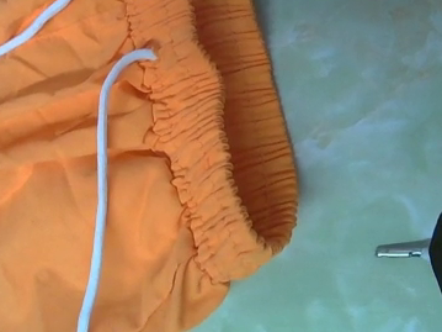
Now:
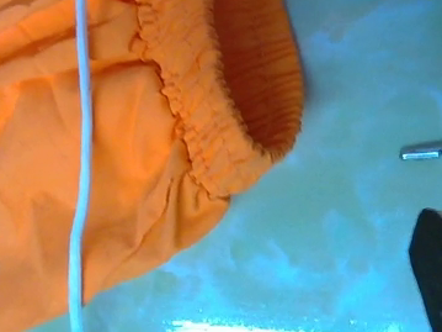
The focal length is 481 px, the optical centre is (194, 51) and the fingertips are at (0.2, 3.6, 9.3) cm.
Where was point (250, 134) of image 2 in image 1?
[254, 228]
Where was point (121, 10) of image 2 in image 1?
[137, 105]
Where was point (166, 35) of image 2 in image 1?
[178, 132]
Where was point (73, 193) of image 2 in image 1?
[79, 272]
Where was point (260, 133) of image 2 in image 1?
[259, 225]
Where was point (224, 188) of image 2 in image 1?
[226, 274]
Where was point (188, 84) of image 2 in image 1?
[198, 178]
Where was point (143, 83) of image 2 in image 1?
[154, 172]
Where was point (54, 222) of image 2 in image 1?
[58, 300]
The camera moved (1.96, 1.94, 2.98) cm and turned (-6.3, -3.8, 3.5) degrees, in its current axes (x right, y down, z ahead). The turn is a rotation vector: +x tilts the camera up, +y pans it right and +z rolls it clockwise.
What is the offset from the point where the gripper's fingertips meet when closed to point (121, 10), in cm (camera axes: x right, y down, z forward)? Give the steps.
Same point in image 1: (137, 105)
Lens distortion: small
With the camera's turn undone = (137, 105) rotated by (6.3, 3.8, -3.5) degrees = (171, 54)
Disparity in x = 171 - 121 = 50 px
Pixels from centre = 171 - 194 = -23 px
Depth = (focal length * move right - pixels from centre * move ahead) / disparity = (481 * 1.96 - (-23) * 2.98) / 50 = (942.76 - (-68.54)) / 50 = 1011.3 / 50 = 20.2 cm
Right of the camera = (x - centre x) * depth / focal length = (121 - 194) * 20.2 / 481 = -3.1 cm
Down from the camera = (y - centre y) * depth / focal length = (10 - 51) * 20.2 / 481 = -1.7 cm
From the fingertips = (right, down, depth) - fingertips = (-3.1, -1.7, 20.2) - (0.2, 3.6, 9.3) = (-3.3, -5.3, 10.9) cm
Between the fingers? no
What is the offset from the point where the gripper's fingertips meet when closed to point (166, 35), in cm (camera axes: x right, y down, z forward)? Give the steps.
Same point in image 1: (178, 132)
Lens distortion: small
With the camera's turn undone = (178, 132) rotated by (6.3, 3.8, -3.5) degrees = (213, 78)
Disparity in x = 213 - 166 = 47 px
Pixels from centre = 213 - 194 = 19 px
Depth = (focal length * move right - pixels from centre * move ahead) / disparity = (481 * 1.96 - 19 * 2.98) / 47 = (942.76 - 56.62) / 47 = 886.14 / 47 = 18.9 cm
Right of the camera = (x - centre x) * depth / focal length = (166 - 194) * 18.9 / 481 = -1.1 cm
Down from the camera = (y - centre y) * depth / focal length = (35 - 51) * 18.9 / 481 = -0.6 cm
From the fingertips = (right, down, depth) - fingertips = (-1.1, -0.6, 18.9) - (0.2, 3.6, 9.3) = (-1.3, -4.2, 9.6) cm
Between the fingers? no
